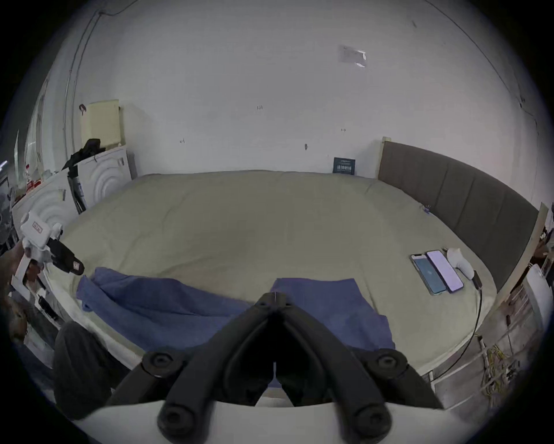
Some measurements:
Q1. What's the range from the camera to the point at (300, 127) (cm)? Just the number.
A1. 102.6

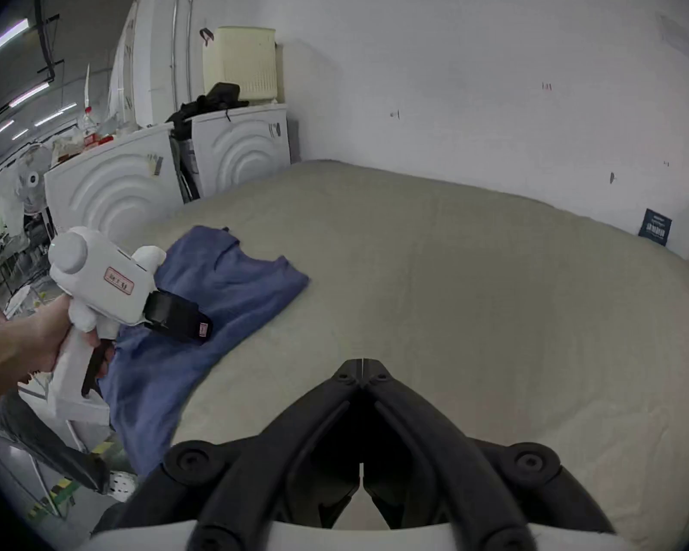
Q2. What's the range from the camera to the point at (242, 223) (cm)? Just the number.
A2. 58.9

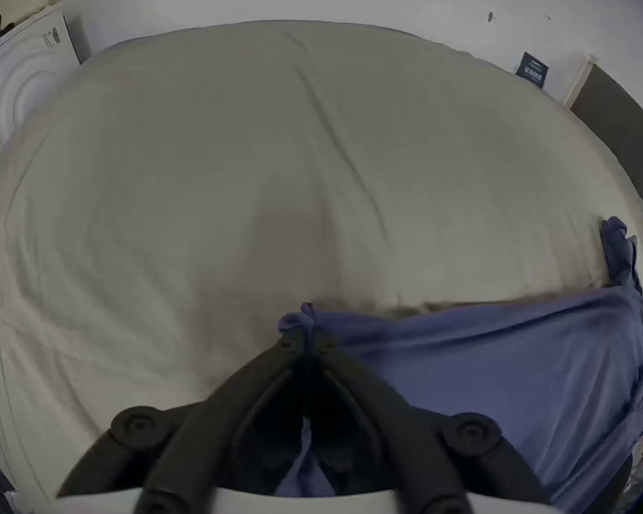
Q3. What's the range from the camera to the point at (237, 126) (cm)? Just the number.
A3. 18.0

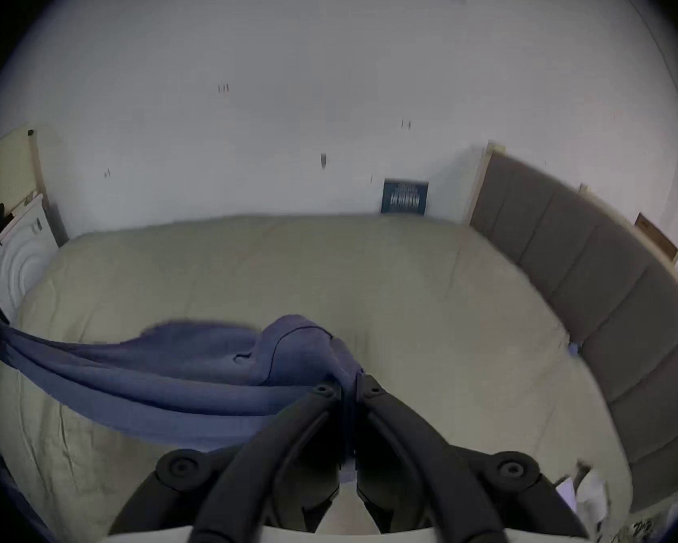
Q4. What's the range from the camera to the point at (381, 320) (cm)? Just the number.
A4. 38.5

